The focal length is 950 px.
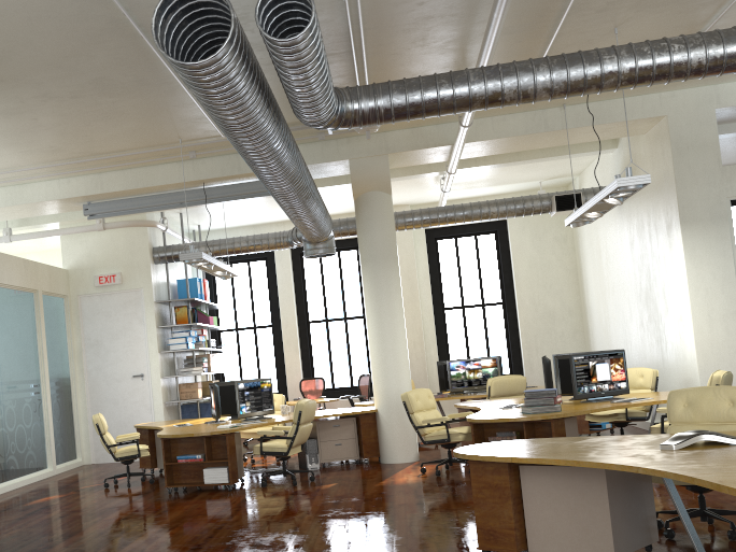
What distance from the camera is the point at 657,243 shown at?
14123 millimetres

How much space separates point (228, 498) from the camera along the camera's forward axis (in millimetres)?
10637

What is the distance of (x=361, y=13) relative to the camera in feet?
27.8

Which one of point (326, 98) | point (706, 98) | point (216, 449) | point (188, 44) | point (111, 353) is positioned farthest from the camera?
point (111, 353)

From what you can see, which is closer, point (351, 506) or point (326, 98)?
point (326, 98)

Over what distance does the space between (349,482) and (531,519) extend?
500 centimetres

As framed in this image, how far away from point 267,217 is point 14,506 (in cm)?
949

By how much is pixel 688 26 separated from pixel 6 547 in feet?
27.4

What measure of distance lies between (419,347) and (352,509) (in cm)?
1039

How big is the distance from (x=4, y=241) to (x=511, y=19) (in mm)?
9923

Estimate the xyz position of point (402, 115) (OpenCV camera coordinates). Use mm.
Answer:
(263, -1311, 8157)

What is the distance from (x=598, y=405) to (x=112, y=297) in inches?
351

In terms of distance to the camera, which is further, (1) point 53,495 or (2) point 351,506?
(1) point 53,495

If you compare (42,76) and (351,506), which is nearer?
(42,76)

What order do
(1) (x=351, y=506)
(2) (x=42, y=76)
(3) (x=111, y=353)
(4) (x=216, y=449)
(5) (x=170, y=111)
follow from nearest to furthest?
1. (2) (x=42, y=76)
2. (1) (x=351, y=506)
3. (5) (x=170, y=111)
4. (4) (x=216, y=449)
5. (3) (x=111, y=353)

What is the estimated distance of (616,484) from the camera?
6468mm

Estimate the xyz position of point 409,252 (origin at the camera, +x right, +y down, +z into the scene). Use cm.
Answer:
(78, -47, 1982)

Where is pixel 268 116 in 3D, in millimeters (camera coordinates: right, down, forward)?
(-793, -1274, 7710)

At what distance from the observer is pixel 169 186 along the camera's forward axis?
44.1 feet

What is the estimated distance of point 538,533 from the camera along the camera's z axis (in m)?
6.64

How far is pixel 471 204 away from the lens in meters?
16.0

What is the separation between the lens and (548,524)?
21.6 feet

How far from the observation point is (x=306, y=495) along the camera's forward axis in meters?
10.5
